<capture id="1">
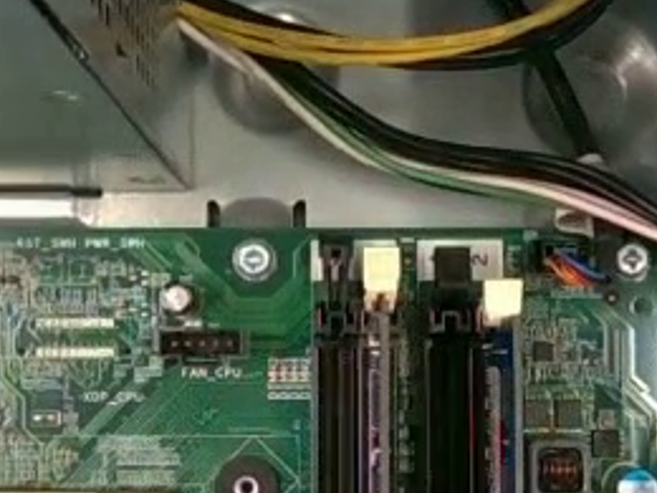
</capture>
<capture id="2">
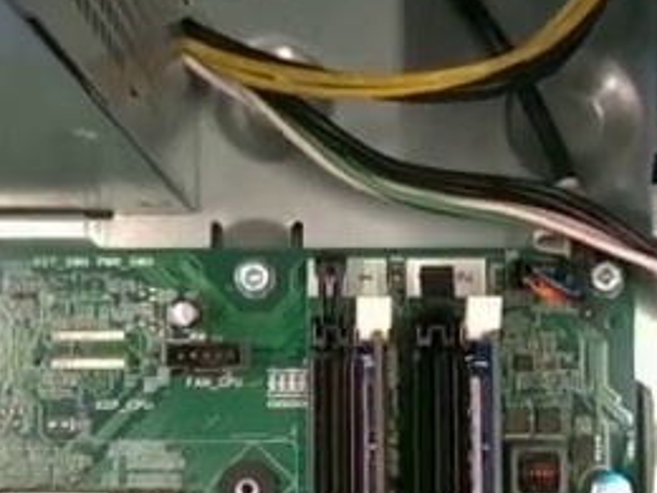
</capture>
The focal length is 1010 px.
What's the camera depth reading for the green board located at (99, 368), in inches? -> 8.0 inches.
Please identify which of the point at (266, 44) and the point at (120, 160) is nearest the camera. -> The point at (120, 160).
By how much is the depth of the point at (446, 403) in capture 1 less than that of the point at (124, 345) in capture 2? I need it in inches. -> 1.1 inches.
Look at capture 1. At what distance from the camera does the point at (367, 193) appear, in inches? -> 8.0 inches.
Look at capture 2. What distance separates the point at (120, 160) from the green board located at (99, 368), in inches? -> 2.3 inches.
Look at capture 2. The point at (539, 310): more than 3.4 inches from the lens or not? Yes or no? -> Yes.
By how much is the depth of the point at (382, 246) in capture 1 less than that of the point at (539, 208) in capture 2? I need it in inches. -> 1.1 inches.
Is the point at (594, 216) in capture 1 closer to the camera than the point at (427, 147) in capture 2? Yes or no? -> Yes.
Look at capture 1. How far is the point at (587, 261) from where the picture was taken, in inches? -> 7.5 inches.
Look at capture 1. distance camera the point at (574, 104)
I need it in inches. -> 8.0 inches.
